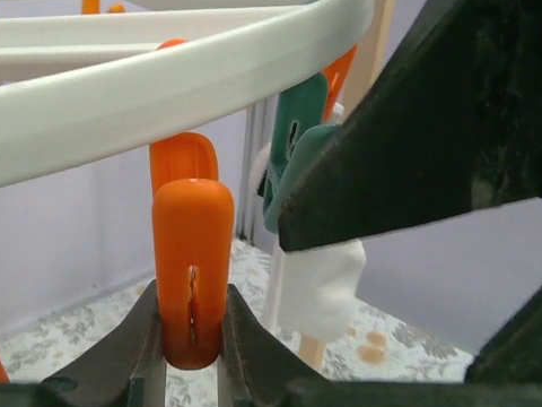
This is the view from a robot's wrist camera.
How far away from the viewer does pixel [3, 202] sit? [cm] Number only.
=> 59.4
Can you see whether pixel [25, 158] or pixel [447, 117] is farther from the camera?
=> pixel [447, 117]
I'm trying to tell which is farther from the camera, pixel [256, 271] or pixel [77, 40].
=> pixel [256, 271]
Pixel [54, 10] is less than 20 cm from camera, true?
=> no
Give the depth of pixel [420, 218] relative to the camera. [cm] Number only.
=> 13.5
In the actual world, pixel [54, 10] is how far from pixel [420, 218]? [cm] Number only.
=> 54.9
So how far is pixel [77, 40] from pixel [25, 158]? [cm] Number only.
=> 4.7
